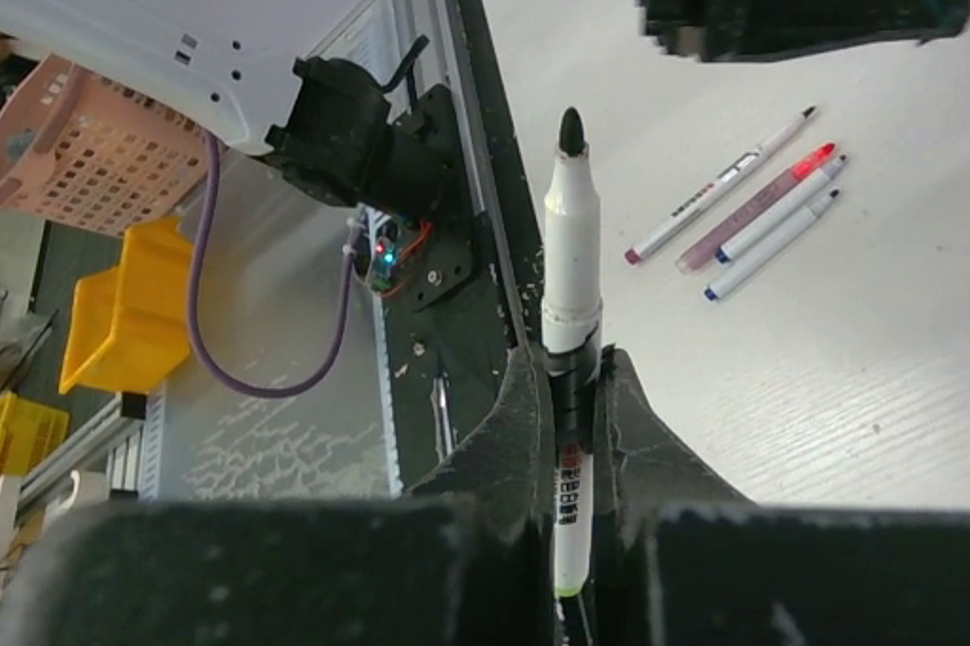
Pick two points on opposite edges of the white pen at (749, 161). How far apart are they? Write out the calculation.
True size ≈ 13.5 cm
Opposite edges: (627, 260), (816, 108)
Size in the image = √((816 - 627)² + (260 - 108)²) = 243 px
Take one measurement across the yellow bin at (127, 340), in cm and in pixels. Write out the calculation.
True size ≈ 16.8 cm
Opposite edges: (123, 390), (127, 229)
Size in the image = √((127 - 123)² + (390 - 229)²) = 161 px
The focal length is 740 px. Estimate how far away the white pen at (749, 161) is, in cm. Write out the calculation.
Distance from the camera = focal length × true size / size in the image = 740 × 13.5 / 243 = 41.1 cm
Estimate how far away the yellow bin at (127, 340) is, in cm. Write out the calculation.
Distance from the camera = focal length × true size / size in the image = 740 × 16.8 / 161 = 77.2 cm
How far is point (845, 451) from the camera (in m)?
0.337
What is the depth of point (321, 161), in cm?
47.5
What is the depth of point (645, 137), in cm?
47.5
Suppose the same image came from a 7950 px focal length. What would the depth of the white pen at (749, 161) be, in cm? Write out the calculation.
Distance from the camera = focal length × true size / size in the image = 7950 × 13.5 / 243 = 441.7 cm
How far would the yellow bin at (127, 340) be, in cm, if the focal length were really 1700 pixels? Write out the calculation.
Distance from the camera = focal length × true size / size in the image = 1700 × 16.8 / 161 = 177.4 cm
